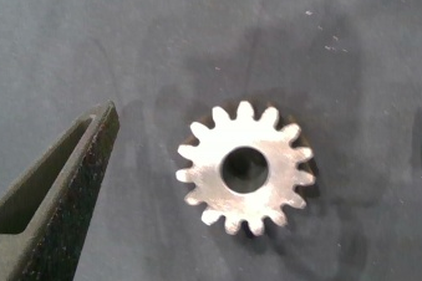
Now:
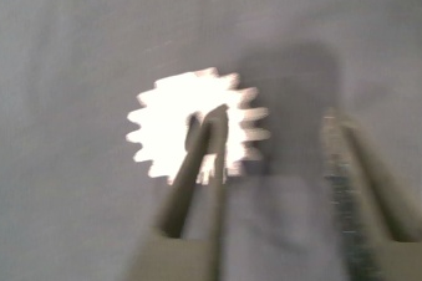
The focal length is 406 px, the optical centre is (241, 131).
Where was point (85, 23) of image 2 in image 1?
[127, 40]
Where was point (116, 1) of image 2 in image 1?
[164, 19]
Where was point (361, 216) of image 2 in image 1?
on the gripper
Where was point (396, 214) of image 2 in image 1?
on the gripper
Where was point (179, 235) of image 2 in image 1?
on the gripper
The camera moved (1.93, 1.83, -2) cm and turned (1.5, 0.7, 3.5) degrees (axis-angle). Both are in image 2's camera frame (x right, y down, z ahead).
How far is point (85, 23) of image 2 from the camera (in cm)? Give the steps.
In image 1: (127, 40)
Lens distortion: small
Without the rotation = (127, 40) rotated by (-1.5, -0.7, -3.5) degrees = (117, 58)
Disparity in y = 58 − 23 = 35 px
Pixels from centre = 58 − 131 = -73 px
Depth = (focal length × move down − pixels from centre × move ahead) ÷ disparity = (406 × 1.83 − (-73) × (-2)) ÷ 35 = (742.98 − 146) ÷ 35 = 596.98 ÷ 35 = 17.1 cm
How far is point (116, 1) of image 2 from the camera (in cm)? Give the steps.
In image 1: (164, 19)
Lens distortion: small
Without the rotation = (164, 19) rotated by (-1.5, -0.7, -3.5) degrees = (153, 35)
Disparity in x = 153 − 116 = 37 px
Pixels from centre = 153 − 241 = -88 px
Depth = (focal length × move right − pixels from centre × move ahead) ÷ disparity = (406 × 1.93 − (-88) × (-2)) ÷ 37 = (783.58 − 176) ÷ 37 = 607.58 ÷ 37 = 16.4 cm
